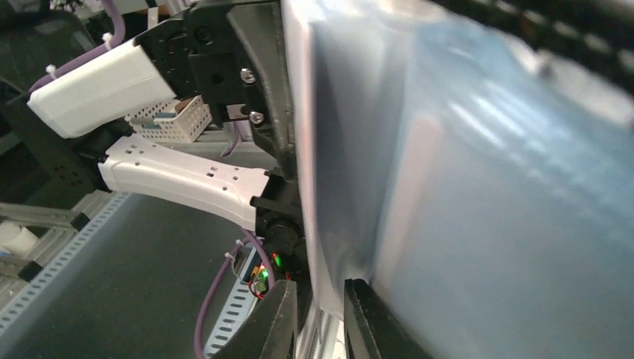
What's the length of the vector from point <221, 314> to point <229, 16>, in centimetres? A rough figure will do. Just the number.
40
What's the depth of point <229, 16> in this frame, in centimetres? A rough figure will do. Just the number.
13
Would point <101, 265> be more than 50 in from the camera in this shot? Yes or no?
No.
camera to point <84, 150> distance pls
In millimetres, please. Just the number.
361
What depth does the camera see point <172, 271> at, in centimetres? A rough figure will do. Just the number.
50
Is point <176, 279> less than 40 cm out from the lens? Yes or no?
No.
